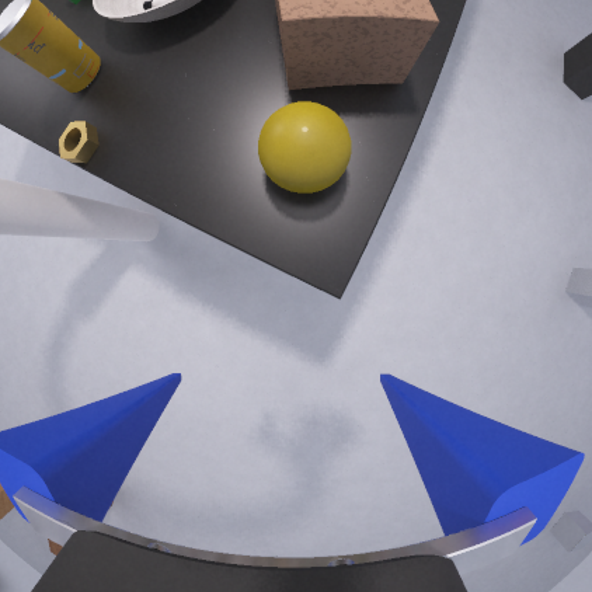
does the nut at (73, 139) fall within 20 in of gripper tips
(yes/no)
Yes
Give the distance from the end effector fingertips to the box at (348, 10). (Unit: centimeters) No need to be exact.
Estimated at 22 cm.
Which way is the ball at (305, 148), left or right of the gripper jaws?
Going by the photo, right.
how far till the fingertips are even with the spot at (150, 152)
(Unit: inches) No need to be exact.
Approx. 4 in.
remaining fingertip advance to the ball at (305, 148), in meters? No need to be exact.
About 0.04 m, forward only.
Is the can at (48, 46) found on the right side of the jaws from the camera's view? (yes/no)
No
